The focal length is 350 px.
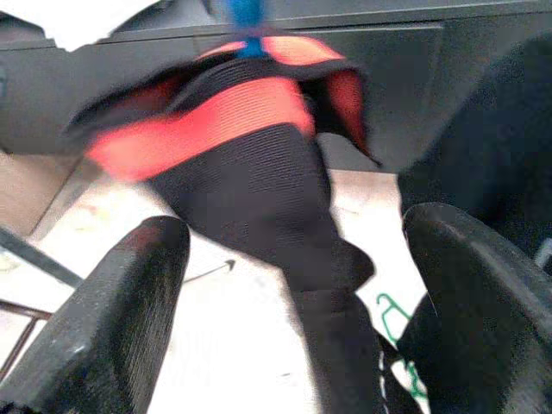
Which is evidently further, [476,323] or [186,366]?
[186,366]

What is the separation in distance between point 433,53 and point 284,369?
26.27 inches

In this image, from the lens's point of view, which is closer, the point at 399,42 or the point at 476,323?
the point at 476,323

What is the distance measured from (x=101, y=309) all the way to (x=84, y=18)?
0.636 meters

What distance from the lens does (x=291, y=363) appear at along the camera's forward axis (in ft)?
2.512

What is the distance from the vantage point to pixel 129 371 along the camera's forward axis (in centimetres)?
6.2

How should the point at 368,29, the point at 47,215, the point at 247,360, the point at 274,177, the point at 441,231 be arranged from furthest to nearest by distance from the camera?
the point at 47,215, the point at 247,360, the point at 368,29, the point at 274,177, the point at 441,231

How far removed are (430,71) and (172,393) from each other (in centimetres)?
81.6

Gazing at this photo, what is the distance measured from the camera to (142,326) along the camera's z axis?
0.216 feet

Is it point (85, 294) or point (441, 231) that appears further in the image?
point (441, 231)

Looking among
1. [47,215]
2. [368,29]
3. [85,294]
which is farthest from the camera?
[47,215]

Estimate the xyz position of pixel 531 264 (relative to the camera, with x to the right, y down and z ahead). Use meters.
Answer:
(0.048, 0.011, 0.066)

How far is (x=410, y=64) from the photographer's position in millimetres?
502

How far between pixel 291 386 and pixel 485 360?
76.4cm

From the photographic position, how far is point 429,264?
9.0cm

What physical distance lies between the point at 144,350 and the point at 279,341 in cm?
77.8

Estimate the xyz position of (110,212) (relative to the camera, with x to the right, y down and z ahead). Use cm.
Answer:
(-51.1, 2.2, 105.3)

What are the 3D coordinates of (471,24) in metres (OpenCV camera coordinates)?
(0.240, -0.227, 0.436)

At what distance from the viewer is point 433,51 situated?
47.6 centimetres

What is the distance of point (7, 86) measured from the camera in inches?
29.84

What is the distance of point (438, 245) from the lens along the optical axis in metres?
0.085

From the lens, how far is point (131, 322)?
0.203 ft

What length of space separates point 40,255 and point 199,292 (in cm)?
49.1
